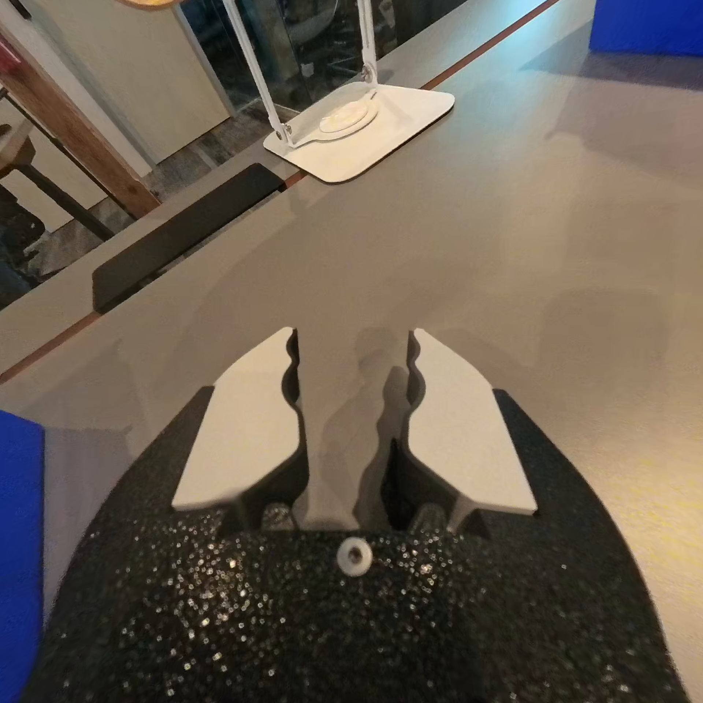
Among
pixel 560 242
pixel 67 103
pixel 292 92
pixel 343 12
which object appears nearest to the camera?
pixel 560 242

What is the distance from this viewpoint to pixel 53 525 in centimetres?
19.1

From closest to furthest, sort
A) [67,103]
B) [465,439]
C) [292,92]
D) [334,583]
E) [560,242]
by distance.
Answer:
[334,583] → [465,439] → [560,242] → [67,103] → [292,92]

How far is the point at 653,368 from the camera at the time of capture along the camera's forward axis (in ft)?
0.439

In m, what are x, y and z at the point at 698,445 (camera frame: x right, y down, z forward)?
(0.136, 0.037, 0.116)

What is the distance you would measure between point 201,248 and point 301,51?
3.030 metres

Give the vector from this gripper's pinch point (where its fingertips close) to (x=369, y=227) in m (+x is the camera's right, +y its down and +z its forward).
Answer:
(0.015, -0.097, 0.107)

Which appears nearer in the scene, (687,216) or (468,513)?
(468,513)

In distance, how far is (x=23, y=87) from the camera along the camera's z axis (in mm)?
1438

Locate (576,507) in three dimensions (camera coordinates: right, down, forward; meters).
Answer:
(0.046, 0.032, 0.061)

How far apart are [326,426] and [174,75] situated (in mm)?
3845

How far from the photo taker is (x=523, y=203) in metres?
0.209

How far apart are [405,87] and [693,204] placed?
0.346 meters

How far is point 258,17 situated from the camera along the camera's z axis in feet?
8.513

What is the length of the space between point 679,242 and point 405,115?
0.287 m

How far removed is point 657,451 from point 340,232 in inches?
9.49

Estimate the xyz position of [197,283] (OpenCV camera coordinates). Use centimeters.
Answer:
(-15.0, -6.6, 28.8)

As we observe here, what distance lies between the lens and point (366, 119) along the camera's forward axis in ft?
1.122

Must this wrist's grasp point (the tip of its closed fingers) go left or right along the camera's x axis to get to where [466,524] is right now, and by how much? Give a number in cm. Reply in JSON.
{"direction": "right", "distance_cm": 2.4}

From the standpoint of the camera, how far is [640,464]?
0.388 feet

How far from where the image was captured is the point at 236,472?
0.067 meters

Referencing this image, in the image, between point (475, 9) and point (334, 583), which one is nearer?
point (334, 583)

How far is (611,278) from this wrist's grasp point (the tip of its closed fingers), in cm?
14.6

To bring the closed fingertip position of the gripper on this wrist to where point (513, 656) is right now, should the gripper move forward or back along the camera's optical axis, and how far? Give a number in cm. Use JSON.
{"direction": "back", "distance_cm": 10.4}

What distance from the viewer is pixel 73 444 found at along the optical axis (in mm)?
225

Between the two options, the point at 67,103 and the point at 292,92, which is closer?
the point at 67,103

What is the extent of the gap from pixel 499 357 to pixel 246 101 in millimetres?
4046
